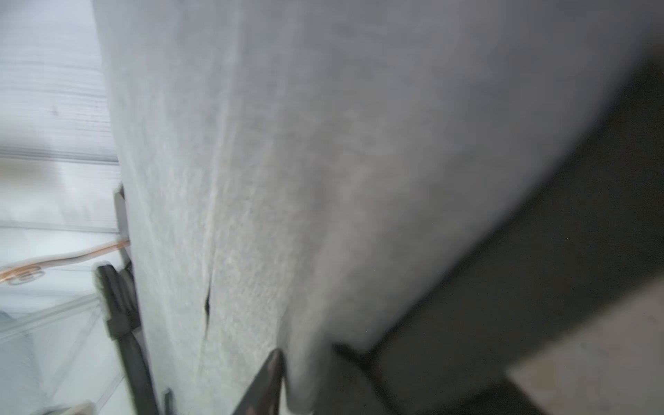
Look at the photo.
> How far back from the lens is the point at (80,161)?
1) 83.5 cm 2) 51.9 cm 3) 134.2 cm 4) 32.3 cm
4
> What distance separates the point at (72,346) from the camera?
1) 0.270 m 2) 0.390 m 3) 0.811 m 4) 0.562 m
4
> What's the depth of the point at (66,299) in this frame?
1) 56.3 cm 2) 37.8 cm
1
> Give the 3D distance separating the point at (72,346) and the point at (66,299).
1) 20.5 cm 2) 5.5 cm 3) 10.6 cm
3
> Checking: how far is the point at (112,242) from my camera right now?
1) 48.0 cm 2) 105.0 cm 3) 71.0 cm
1
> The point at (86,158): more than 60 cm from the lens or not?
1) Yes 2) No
2
